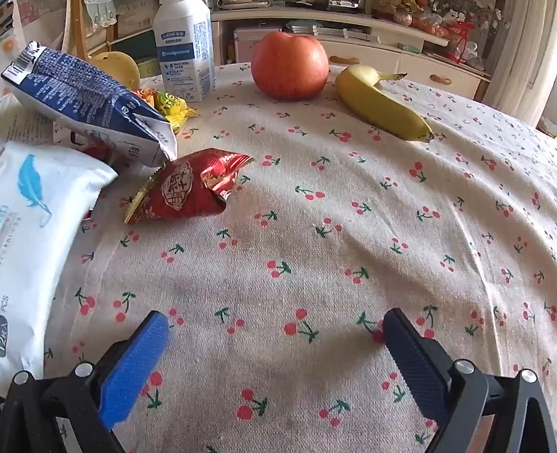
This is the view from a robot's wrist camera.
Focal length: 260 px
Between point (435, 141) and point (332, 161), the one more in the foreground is point (332, 161).
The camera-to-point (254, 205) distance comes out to 13.4 cm.
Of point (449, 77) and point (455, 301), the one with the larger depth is point (449, 77).
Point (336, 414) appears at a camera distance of 7.4 cm.
